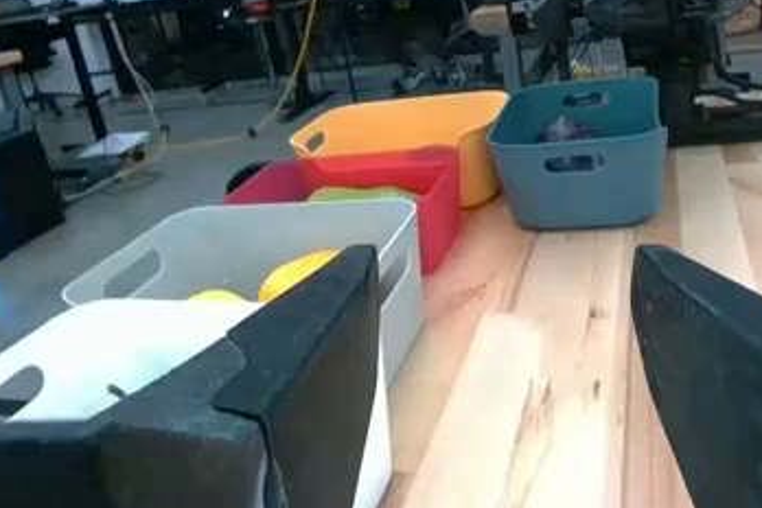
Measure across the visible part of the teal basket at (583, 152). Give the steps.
True size ≈ 13.2 cm
Opposite edges: (495, 161), (665, 148)
Size in pixels = √((665 − 495)² + (161 − 148)²) = 170 px
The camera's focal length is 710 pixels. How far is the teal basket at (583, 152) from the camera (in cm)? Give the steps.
Distance = focal length × true size ÷ size in pixels = 710 × 13.2 ÷ 170 = 55.1 cm
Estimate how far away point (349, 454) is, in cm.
8.6
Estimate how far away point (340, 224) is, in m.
0.496
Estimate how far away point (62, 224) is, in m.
3.577
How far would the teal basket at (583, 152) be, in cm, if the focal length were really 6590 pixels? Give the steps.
Distance = focal length × true size ÷ size in pixels = 6590 × 13.2 ÷ 170 = 511.7 cm
